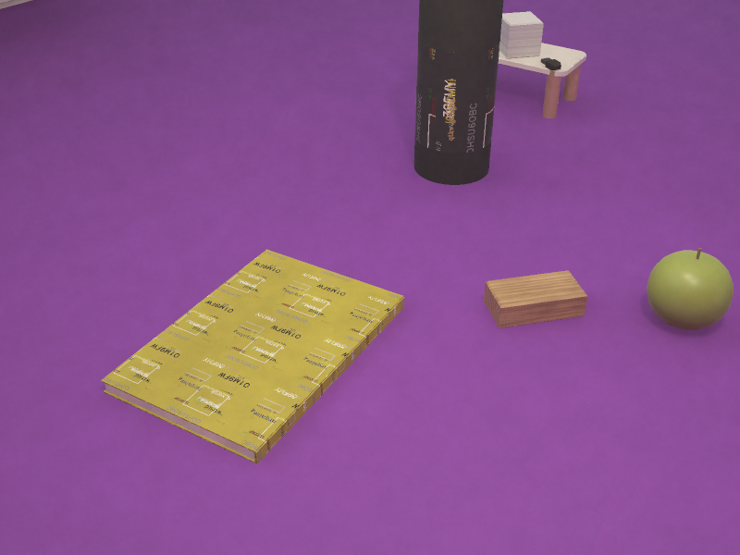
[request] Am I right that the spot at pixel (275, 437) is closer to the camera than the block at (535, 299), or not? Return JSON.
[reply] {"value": true}
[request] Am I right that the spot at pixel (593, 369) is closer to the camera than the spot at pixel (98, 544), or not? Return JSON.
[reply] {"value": false}
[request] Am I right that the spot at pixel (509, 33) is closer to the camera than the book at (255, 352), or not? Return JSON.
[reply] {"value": false}
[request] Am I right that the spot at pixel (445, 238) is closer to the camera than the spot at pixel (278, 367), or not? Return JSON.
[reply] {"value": false}
